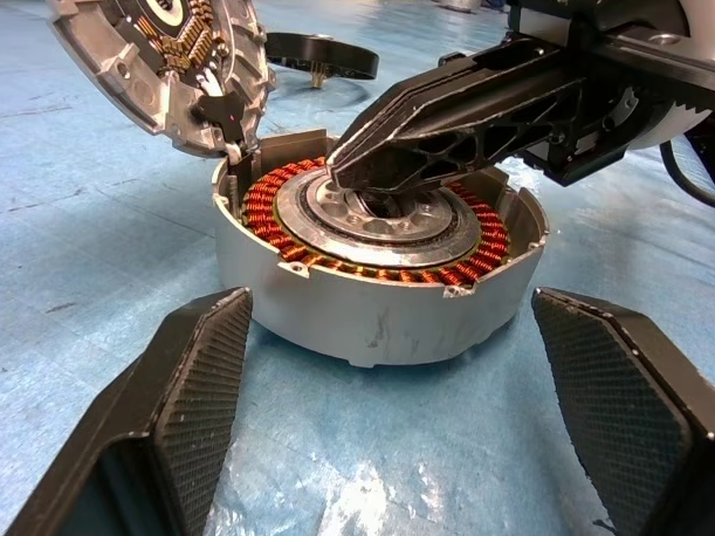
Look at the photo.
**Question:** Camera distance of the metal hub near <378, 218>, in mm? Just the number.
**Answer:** 127

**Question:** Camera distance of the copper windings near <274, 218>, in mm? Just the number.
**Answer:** 127

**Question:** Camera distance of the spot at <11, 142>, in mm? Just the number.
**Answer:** 191

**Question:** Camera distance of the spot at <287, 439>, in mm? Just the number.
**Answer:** 99

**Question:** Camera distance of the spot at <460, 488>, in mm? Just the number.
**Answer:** 96

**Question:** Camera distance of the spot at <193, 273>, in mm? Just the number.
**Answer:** 140

